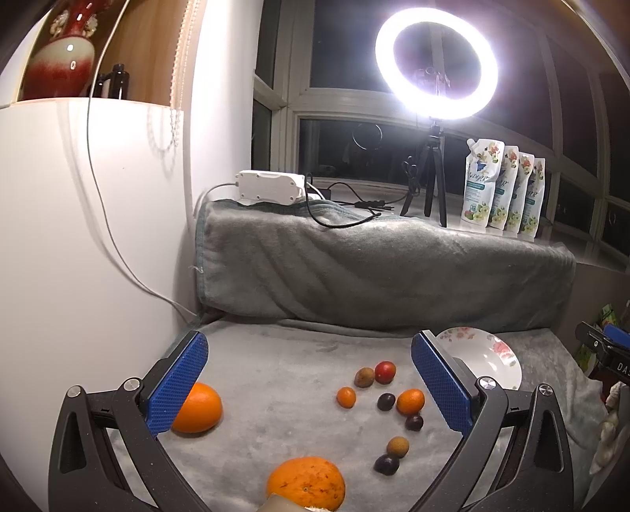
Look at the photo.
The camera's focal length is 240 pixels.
If this image loads line by line from the bottom up, which of the red round fruit at <386, 370> or the white power strip appears on screen first? -> the red round fruit
Starting at the red round fruit at <386, 370> in the picture, which direction, left or right, leads horizontally to the white power strip? -> left
If the red round fruit at <386, 370> and the white power strip got mixed up and traded places, where would the red round fruit at <386, 370> sit relative to the white power strip afterward, right or left? -> left
